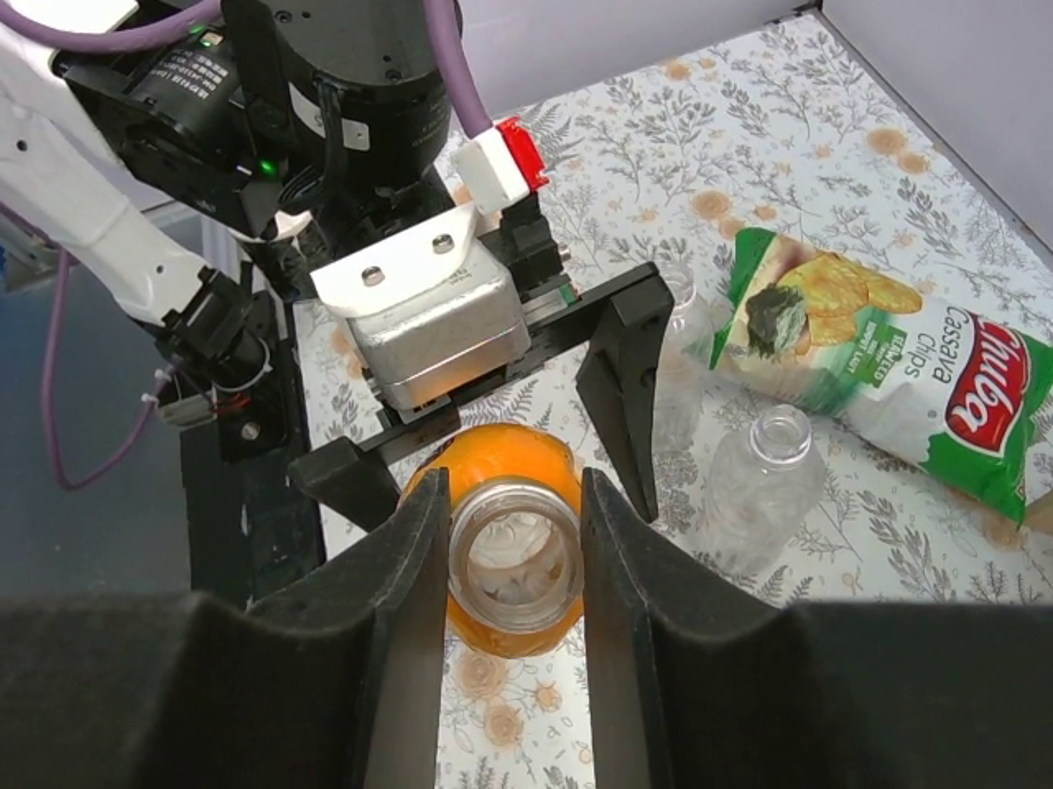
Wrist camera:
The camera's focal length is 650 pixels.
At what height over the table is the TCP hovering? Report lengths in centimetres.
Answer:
~38.9 centimetres
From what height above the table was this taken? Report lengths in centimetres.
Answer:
~52.7 centimetres
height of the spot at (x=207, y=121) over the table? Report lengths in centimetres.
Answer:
~38.3 centimetres
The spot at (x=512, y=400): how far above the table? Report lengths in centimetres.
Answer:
~0.0 centimetres
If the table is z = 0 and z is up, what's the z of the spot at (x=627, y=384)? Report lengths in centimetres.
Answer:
~30.3 centimetres
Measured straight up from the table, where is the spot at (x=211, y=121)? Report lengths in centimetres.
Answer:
~38.2 centimetres
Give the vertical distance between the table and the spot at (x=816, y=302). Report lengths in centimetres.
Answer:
~10.5 centimetres
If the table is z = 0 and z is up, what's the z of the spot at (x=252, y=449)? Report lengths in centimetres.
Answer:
~0.0 centimetres
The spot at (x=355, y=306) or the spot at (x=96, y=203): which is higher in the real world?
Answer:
The spot at (x=355, y=306)
